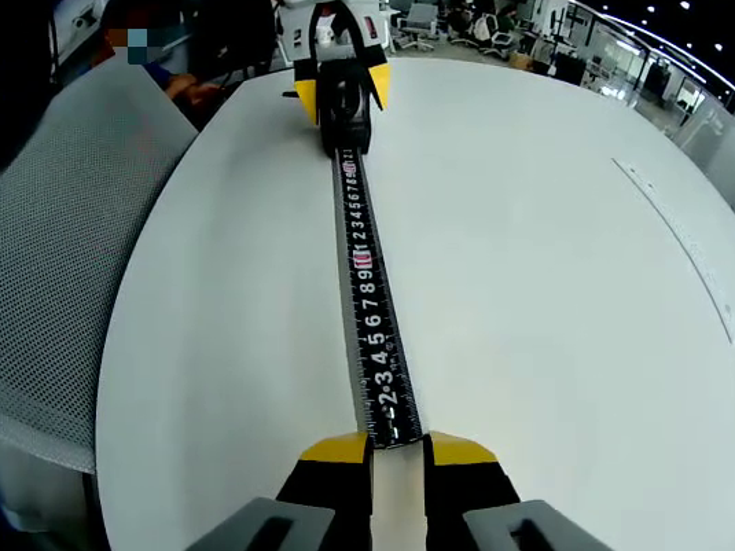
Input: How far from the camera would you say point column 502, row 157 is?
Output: 0.257 meters
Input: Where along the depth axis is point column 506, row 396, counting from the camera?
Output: 0.130 meters
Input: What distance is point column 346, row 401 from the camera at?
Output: 0.134 meters
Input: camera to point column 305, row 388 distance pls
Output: 0.139 meters
